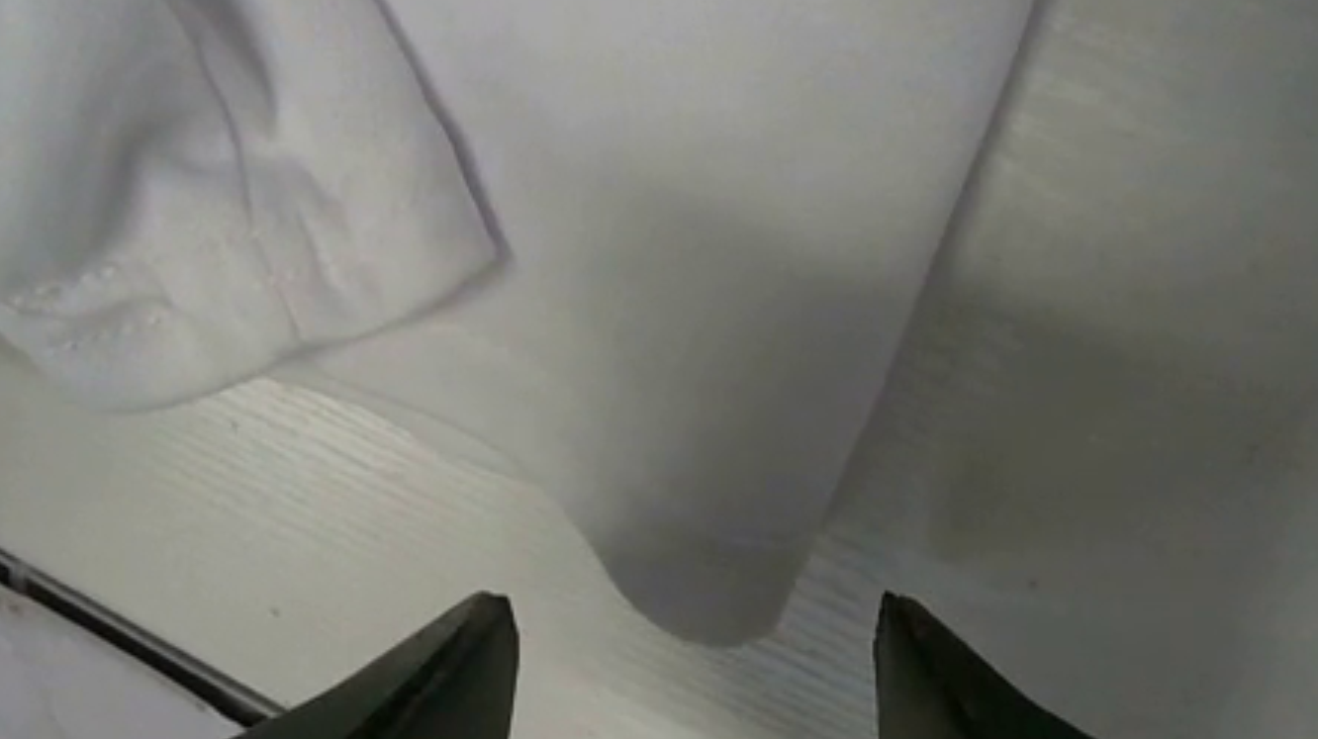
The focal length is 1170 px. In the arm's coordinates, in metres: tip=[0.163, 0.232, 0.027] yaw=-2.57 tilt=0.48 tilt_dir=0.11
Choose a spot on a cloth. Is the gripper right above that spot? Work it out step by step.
Cloth: at (158, 28)
Where the gripper would land: (752, 540)
Offset right in the picture ≈ -0.075 m
Offset up in the picture ≈ 0.063 m
Picture right, in the arm's axes = (cos(yaw), sin(yaw)) = (cos(-2.57), sin(-2.57)) = (-0.841, -0.541)
Picture up, in the arm's axes = (-sin(yaw), cos(yaw)) = (0.541, -0.841)
Move = offset right × picture right + offset up × picture up = -0.075 × (-0.841, -0.541) + 0.063 × (0.541, -0.841) = (0.097, -0.012) m
Target = tip + move = (0.163, 0.232) + (0.097, -0.012) = (0.260, 0.220) m
Distance to move = √(0.097² + (-0.012)²) = 0.098 m
Lined up (within 0.02 m)? 0.098 ≥ 0.02, so no
